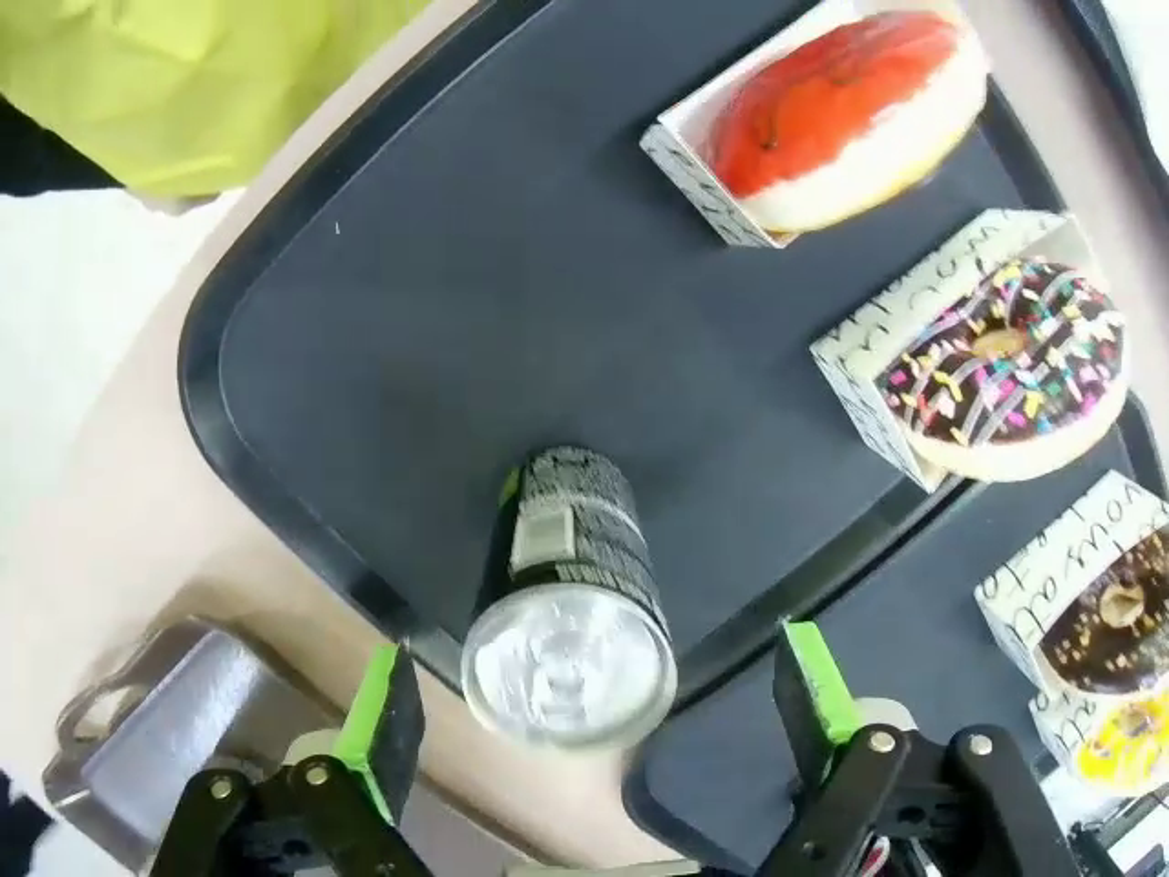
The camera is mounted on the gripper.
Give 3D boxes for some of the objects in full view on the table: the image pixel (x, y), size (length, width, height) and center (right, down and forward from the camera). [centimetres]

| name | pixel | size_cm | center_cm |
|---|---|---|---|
| metal container | [574, 651] | [5.0, 4.4, 11.9] | [-0.5, 3.7, 20.3] |

